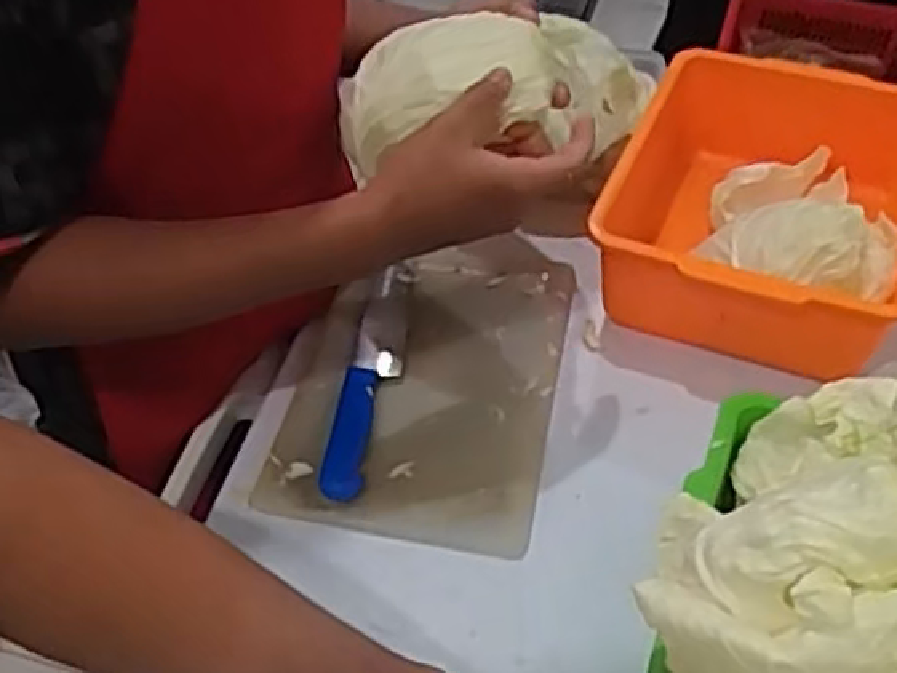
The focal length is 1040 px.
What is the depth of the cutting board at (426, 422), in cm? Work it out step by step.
Edge pixels: (513, 234), (453, 549)
Actual size ≈ 24.8 cm
Apparent size = √((513 − 453)² + (549 − 234)²) = 321 px
Depth = focal length × actual size / apparent size = 1040 × 24.8 / 321 = 80.3 cm
